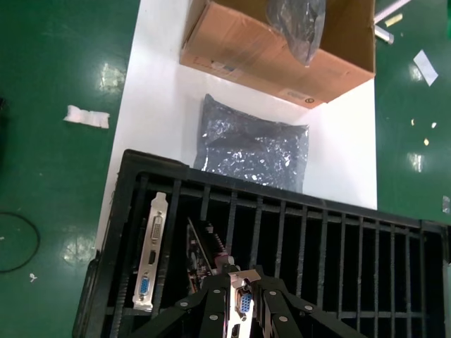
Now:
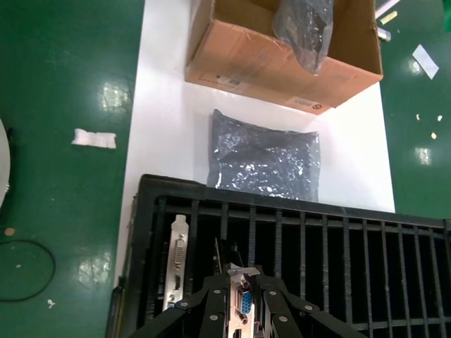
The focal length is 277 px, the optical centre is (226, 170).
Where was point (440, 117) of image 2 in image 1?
[434, 124]
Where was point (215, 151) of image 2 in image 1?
[204, 135]
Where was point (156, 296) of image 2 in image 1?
[131, 271]
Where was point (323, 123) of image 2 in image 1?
[314, 117]
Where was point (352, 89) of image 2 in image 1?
[344, 85]
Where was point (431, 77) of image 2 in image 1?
[429, 84]
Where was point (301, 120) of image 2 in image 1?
[292, 113]
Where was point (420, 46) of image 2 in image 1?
[422, 51]
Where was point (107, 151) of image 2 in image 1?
[99, 130]
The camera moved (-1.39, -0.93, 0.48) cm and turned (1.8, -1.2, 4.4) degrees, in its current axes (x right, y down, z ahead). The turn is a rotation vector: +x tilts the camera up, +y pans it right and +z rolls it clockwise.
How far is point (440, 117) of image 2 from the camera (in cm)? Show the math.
Same point in image 1: (434, 124)
Lens distortion: small
With the camera's turn undone = (434, 124) rotated by (-1.8, 1.2, -4.4) degrees = (438, 116)
Disparity in x = 438 − 440 = -2 px, too small to triangulate
Depth ≈ 205.6 cm
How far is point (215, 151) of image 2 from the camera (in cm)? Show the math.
Same point in image 1: (204, 135)
Lens distortion: small
With the camera's turn undone = (204, 135) rotated by (-1.8, 1.2, -4.4) degrees = (208, 145)
Disparity in x = 208 − 215 = -7 px, too small to triangulate
Depth ≈ 47.0 cm
